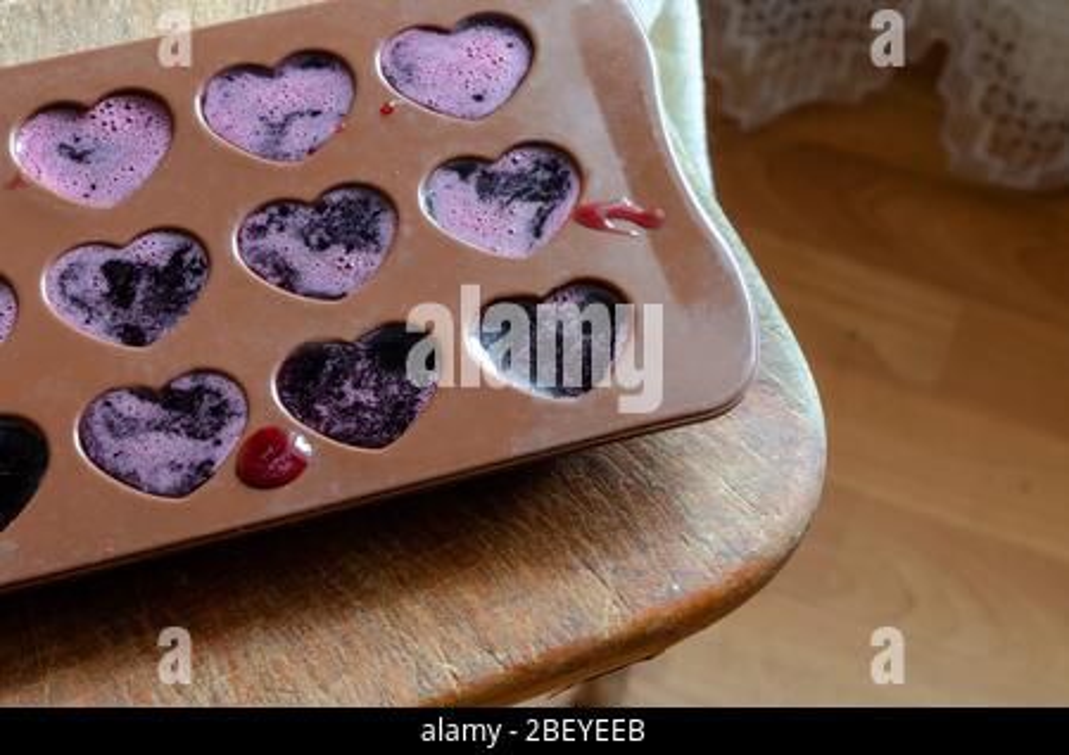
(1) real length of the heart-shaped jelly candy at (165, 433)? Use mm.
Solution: close to 30 millimeters
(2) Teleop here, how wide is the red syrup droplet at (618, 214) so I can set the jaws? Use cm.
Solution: That'd be about 0.6 centimeters.
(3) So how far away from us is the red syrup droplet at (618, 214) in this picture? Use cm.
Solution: It's roughly 40.8 centimeters from the lens.
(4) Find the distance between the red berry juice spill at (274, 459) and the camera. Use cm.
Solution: It's 38.3 centimeters away.
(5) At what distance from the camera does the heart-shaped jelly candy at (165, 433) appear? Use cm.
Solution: Roughly 38.9 centimeters from the viewpoint.
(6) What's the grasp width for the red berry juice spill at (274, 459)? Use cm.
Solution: Maybe 1.3 centimeters.
